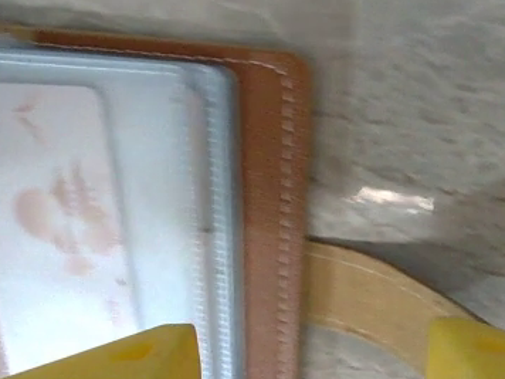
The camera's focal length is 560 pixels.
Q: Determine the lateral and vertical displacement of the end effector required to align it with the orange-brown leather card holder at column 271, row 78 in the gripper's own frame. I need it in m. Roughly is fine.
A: Go 0.01 m left and 0.04 m up.
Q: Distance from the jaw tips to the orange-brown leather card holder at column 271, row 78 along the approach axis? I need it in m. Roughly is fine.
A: Close to 0.03 m.
